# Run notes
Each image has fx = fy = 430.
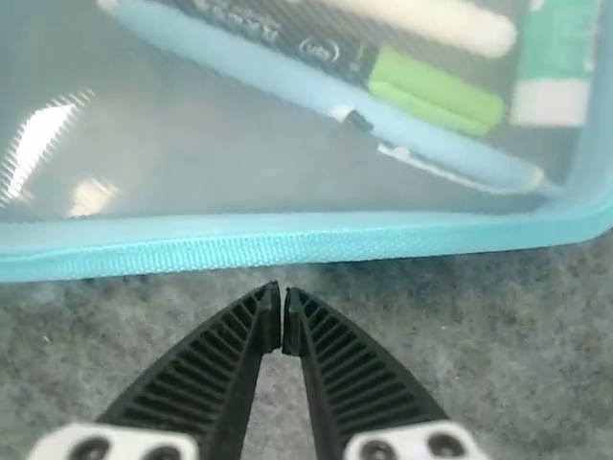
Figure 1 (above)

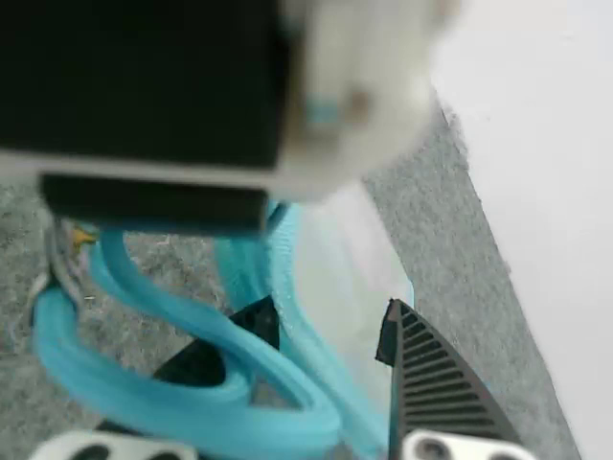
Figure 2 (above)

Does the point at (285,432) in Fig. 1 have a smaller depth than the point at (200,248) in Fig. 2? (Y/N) Y
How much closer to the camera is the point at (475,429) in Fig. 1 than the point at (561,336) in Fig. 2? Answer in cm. 28.0
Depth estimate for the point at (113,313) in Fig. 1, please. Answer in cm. 15.0
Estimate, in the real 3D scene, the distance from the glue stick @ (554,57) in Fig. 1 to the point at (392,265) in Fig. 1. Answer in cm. 8.4
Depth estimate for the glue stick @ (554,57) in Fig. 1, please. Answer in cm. 13.9
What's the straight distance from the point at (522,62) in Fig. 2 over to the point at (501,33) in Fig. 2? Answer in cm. 3.7
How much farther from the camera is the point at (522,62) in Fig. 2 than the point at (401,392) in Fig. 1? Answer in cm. 32.5
